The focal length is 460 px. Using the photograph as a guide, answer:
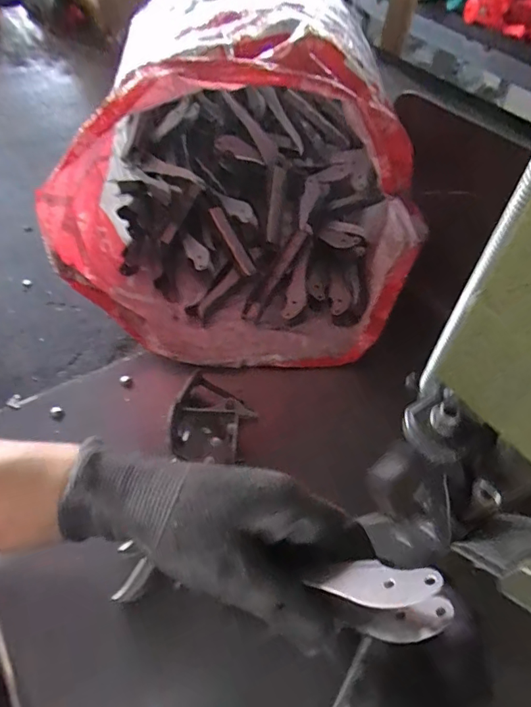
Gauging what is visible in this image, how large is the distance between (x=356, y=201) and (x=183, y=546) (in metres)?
0.452

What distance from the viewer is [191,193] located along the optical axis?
553mm

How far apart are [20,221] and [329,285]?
41.4 centimetres

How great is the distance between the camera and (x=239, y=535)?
205mm

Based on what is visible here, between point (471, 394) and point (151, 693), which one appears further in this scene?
point (151, 693)

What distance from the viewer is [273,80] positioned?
0.925 ft

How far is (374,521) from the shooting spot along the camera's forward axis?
0.930 ft

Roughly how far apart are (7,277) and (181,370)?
0.820ft

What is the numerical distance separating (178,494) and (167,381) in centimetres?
24.8

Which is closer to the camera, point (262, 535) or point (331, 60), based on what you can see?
point (262, 535)

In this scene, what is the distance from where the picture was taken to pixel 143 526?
21.0 centimetres

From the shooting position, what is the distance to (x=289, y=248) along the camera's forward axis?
51.6 cm

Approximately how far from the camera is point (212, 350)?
469mm

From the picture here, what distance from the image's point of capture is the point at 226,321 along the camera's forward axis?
0.497 metres

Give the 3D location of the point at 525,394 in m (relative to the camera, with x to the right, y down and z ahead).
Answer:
(0.077, 0.012, 0.138)

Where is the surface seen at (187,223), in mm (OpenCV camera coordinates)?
(-92, -153, 541)

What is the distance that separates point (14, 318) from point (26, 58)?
818mm

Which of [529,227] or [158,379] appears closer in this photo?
[529,227]

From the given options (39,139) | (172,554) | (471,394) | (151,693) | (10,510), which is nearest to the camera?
(471,394)

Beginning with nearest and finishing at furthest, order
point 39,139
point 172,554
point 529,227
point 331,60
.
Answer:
point 529,227 < point 172,554 < point 331,60 < point 39,139

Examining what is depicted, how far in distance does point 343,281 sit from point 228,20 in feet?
0.866

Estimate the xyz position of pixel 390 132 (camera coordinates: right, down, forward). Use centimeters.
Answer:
(9.8, -17.4, 36.4)

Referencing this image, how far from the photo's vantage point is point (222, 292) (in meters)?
0.513
